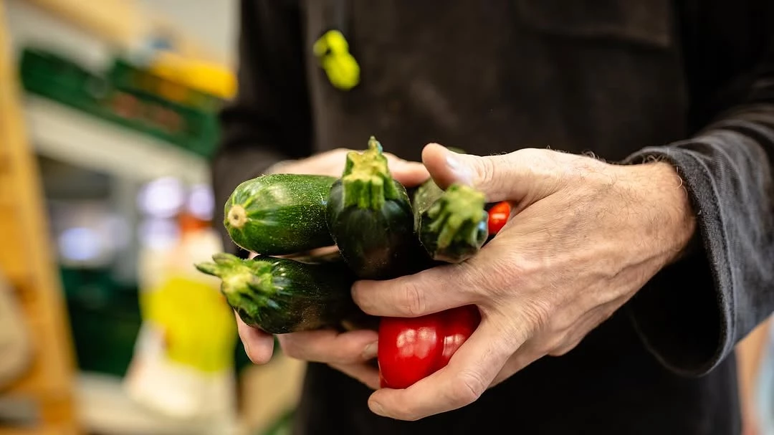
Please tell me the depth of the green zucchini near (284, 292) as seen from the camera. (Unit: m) 0.348 metres
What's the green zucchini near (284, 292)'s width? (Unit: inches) 1.4 inches
